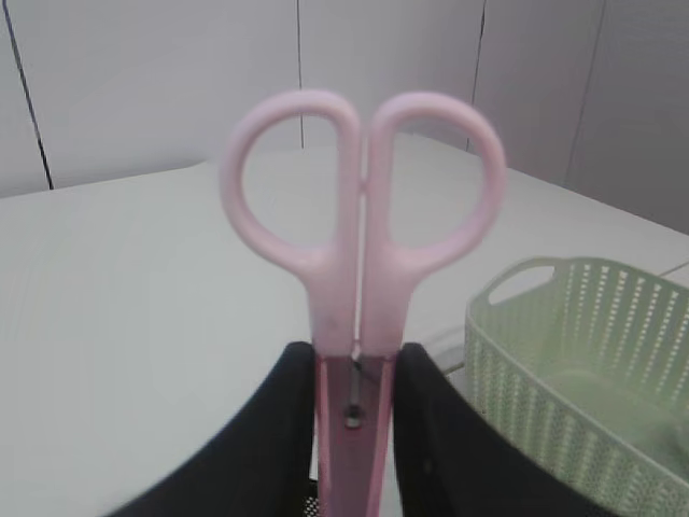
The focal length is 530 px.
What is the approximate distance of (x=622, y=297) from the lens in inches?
15.12

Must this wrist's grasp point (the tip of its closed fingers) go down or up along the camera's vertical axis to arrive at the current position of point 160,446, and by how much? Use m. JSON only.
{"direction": "down", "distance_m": 0.102}

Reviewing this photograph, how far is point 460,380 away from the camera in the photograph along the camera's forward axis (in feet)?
1.339

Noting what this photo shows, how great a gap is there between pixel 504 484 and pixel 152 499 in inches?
1.72

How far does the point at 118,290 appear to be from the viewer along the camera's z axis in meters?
0.518

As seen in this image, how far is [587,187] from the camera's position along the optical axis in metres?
1.296

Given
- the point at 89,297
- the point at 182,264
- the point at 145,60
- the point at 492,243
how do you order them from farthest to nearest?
the point at 145,60
the point at 492,243
the point at 182,264
the point at 89,297

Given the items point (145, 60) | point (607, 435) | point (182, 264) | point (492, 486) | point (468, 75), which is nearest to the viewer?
point (492, 486)

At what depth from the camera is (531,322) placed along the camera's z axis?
38.7cm

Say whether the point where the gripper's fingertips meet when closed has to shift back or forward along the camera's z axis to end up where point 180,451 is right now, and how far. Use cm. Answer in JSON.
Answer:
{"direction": "forward", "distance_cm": 22.5}

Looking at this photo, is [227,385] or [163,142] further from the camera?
[163,142]

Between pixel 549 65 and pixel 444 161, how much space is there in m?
0.484

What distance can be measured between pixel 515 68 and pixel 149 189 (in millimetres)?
797

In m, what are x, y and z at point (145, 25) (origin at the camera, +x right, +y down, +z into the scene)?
(-0.287, -0.310, 0.769)

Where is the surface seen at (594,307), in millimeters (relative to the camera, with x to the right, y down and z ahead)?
(186, 50, 398)

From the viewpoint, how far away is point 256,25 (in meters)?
0.846

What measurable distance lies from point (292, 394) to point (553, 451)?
0.231 metres

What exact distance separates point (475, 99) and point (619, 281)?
31.77 inches

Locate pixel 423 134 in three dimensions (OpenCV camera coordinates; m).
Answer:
(0.160, -0.218, 1.085)

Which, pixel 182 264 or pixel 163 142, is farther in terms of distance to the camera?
pixel 163 142

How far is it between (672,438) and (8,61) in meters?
0.838

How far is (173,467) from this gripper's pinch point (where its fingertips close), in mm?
264

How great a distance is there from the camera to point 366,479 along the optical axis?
123 millimetres

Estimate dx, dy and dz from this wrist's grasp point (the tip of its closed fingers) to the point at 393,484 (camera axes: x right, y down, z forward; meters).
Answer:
(0.027, 0.116, 0.203)

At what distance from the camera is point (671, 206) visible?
1135 mm

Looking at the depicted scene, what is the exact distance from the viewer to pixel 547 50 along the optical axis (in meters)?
1.154

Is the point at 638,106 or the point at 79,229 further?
the point at 638,106
